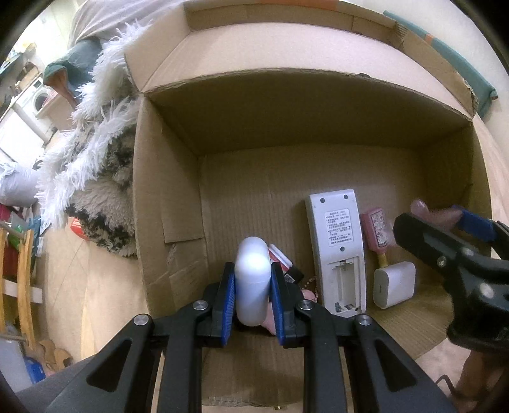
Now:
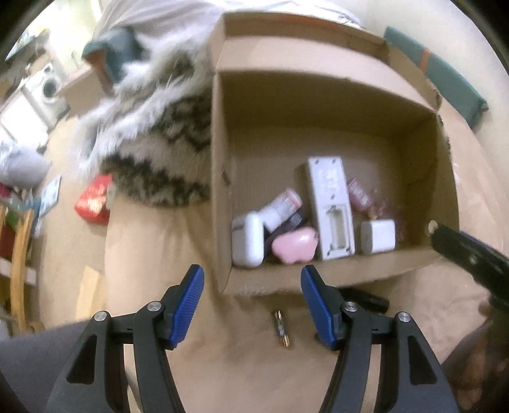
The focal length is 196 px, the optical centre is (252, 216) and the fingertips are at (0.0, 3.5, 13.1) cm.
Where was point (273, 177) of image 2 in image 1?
[261, 222]
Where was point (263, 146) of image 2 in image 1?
[246, 179]
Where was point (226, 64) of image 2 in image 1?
[162, 79]
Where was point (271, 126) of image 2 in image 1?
[256, 146]
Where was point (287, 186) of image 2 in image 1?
[281, 233]
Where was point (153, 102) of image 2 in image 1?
[96, 139]
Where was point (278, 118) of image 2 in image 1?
[264, 137]
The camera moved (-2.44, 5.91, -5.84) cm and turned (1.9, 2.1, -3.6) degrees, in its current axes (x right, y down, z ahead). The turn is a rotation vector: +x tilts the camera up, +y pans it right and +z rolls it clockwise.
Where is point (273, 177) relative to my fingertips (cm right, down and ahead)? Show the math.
In image 1: (261, 222)
Lens distortion: small
Without the rotation = (261, 222) rotated by (-1.9, -2.1, 3.6) degrees = (253, 229)
Shift in y = 229 − 177 = 52 px
Pixels from centre = 229 − 216 = 13 px
Depth = (focal length × move down − pixels from centre × move ahead) ÷ shift = (196 × 5.91 − 13 × (-5.84)) ÷ 52 = (1158.36 − (-75.92)) ÷ 52 = 1234.28 ÷ 52 = 23.7 cm
Right of the camera = (x − centre x) × depth ÷ focal length = (273 − 252) × 23.7 ÷ 196 = 2.5 cm
Down from the camera = (y − centre y) × depth ÷ focal length = (177 − 216) × 23.7 ÷ 196 = -4.7 cm
From the fingertips = (right, down, depth) − fingertips = (2.5, -4.7, 23.7) − (0.0, 3.5, 13.1) = (2.5, -8.2, 10.6) cm
Between the fingers? no
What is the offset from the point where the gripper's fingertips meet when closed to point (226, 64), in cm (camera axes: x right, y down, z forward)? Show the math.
In image 1: (162, 79)
Lens distortion: too large to triangulate
Estimated depth ≈ 14.2 cm
Right of the camera ≈ -2.4 cm
Down from the camera ≈ -14.2 cm
From the fingertips = (right, down, depth) − fingertips = (-2.4, -14.2, 14.2) − (0.0, 3.5, 13.1) = (-2.4, -17.7, 1.1) cm
Between the fingers? no
